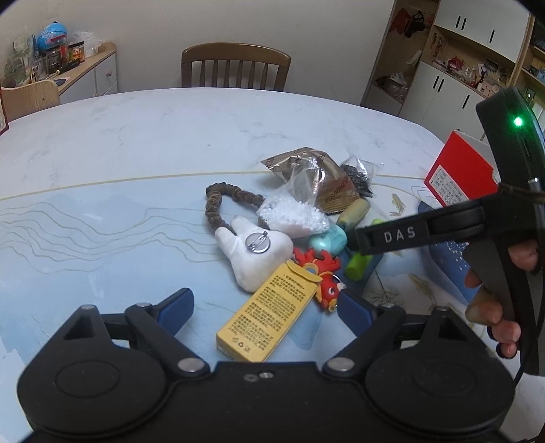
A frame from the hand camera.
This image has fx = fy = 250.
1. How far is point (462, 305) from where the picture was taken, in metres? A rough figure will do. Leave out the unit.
0.20
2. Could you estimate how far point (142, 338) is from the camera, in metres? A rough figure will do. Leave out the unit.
0.07
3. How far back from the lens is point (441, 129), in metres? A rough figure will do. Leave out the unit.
1.65
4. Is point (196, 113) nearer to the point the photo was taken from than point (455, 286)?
No
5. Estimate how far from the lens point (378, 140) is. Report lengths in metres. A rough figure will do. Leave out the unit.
0.40
